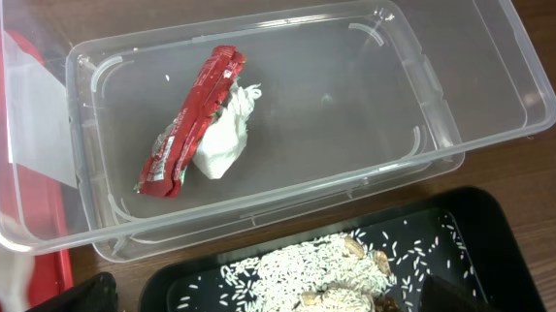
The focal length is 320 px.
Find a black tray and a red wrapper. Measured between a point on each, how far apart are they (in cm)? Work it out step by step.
Black tray: at (463, 212), depth ≈ 26.0 cm
Red wrapper: at (161, 177), depth ≈ 20.7 cm
Offset across the image ≈ 23.5 cm
Depth offset = 26.0 − 20.7 = 5.3 cm
Straight-line distance = √(offset across the image² + depth offset²) = √(23.5² + 5.3²) = 24.1 cm
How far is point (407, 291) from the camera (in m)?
0.247
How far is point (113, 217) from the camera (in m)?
0.231
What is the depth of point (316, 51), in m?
0.297
